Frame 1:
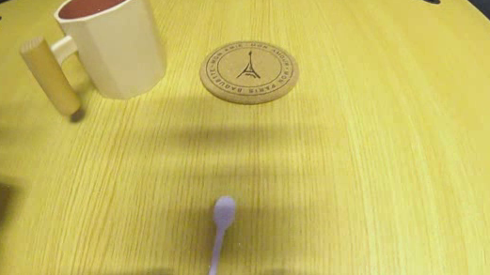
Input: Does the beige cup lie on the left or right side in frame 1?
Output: left
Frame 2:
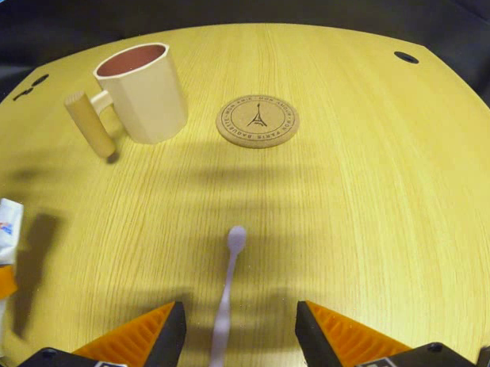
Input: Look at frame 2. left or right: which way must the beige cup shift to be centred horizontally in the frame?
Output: right
